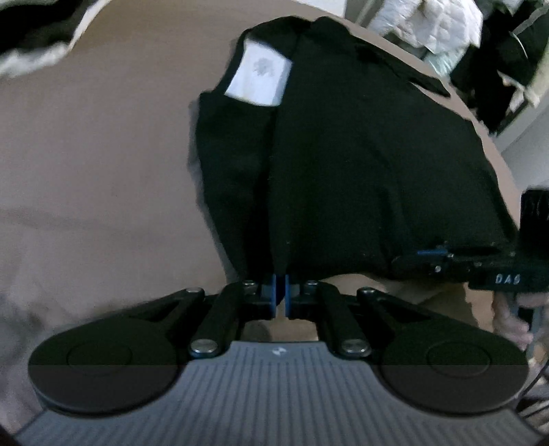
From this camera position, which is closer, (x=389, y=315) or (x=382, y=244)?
(x=389, y=315)

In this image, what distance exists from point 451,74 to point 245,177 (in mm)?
1423

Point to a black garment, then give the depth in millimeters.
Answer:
[360,154], 242 millimeters

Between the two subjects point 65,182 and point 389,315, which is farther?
point 65,182

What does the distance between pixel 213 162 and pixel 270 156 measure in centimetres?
4.4

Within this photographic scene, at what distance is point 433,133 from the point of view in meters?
0.340

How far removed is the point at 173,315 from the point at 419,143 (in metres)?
0.349

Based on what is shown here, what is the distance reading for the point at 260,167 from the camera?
19.1 cm

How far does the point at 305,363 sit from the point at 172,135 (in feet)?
0.605

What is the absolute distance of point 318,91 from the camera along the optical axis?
264 mm

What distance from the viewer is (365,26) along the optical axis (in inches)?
37.89

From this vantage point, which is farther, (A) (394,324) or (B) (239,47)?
(B) (239,47)

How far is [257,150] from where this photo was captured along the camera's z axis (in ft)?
0.656

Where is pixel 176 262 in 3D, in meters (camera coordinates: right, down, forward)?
(-0.058, 0.030, 0.139)

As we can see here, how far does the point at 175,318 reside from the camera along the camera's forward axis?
0.233ft

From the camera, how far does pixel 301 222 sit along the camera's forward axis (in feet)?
0.582

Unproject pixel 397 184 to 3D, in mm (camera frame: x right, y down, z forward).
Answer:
(126, -29, 243)

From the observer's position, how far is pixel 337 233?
18.6cm
